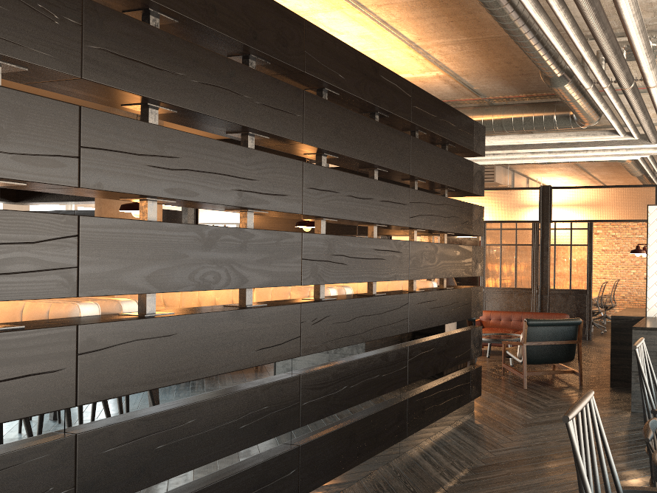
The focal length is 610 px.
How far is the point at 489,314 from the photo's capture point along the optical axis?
974cm

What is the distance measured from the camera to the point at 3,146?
2390mm

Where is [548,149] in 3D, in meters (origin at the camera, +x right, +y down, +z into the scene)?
(2.36, -1.11, 6.55)

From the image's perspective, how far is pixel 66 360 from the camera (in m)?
2.54

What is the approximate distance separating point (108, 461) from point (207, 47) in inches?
74.9

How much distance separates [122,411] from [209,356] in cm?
41

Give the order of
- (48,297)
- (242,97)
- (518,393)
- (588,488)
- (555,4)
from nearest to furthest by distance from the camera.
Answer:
(588,488), (48,297), (555,4), (242,97), (518,393)

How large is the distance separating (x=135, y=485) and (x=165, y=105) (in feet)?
5.00

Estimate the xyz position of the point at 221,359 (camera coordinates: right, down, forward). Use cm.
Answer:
(-46, 51, 311)

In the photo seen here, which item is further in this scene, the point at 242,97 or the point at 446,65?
the point at 446,65

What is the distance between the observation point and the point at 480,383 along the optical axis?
5751 mm

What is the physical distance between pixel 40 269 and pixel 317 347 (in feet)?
5.10

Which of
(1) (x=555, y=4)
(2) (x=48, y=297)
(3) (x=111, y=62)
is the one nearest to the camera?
(2) (x=48, y=297)

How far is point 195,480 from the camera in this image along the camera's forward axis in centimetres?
306

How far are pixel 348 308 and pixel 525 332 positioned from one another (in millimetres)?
3402

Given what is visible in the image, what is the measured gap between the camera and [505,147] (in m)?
6.68

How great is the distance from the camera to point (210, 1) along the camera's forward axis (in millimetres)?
3070

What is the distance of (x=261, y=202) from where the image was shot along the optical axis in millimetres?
3325

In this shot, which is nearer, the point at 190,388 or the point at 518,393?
the point at 190,388

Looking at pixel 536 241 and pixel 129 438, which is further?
pixel 536 241

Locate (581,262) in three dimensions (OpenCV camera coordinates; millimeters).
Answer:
(4470, 275, 10541)

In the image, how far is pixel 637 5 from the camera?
110 inches

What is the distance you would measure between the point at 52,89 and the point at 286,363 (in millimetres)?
1621
